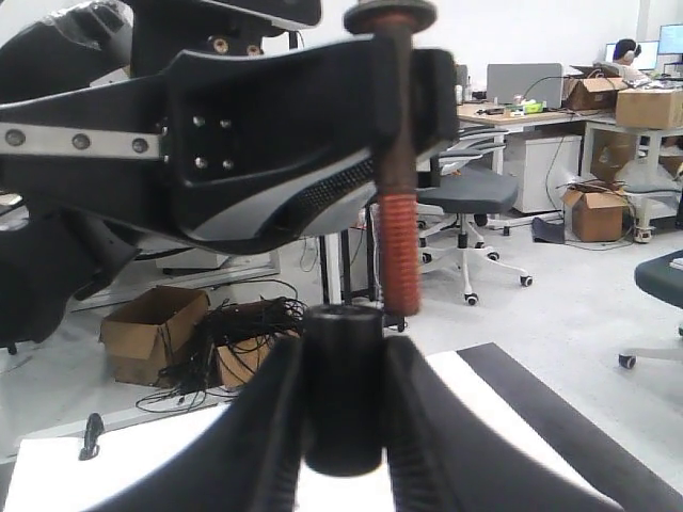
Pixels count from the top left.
> Sweeping a ruler's edge bottom-to-top across the picture, which object does it meet first, the bolt at (400,224) or the black sleeve at (342,396)? Return JSON.
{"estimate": "the black sleeve"}
> If the photo is cropped starting at the lower edge, would the bolt at (400,224) be removed before the black sleeve at (342,396)? Return JSON.
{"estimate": "no"}
